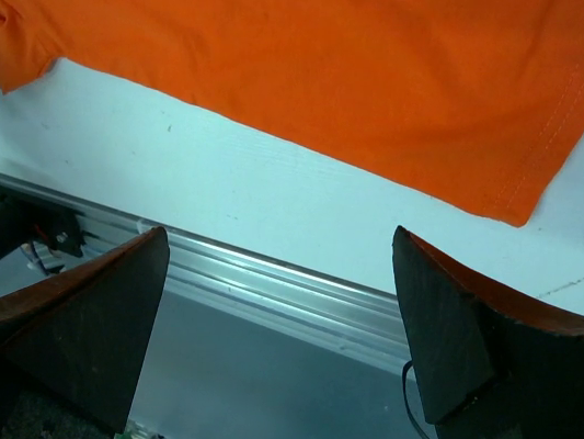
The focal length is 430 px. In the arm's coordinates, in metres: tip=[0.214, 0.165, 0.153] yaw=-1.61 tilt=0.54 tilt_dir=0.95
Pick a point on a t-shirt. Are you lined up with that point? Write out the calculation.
T-shirt: at (318, 33)
Where the gripper would land: (393, 96)
Error right in the picture: about -0.049 m
Error up in the picture: about 0.031 m
Picture right, in the arm's axes = (cos(yaw), sin(yaw)) = (cos(-1.61), sin(-1.61)) = (-0.039, -0.999)
Picture up, in the arm's axes = (-sin(yaw), cos(yaw)) = (0.999, -0.039)
Move = error right * picture right + error up * picture up = -0.049 * (-0.039, -0.999) + 0.031 * (0.999, -0.039) = (0.033, 0.048) m
Goal = tip + move = (0.214, 0.165) + (0.033, 0.048) = (0.247, 0.213) m
Distance to move = sqrt(0.033^2 + 0.048^2) = 0.058 m
Lined up (within 0.02 m)? 0.058 >= 0.02, so no
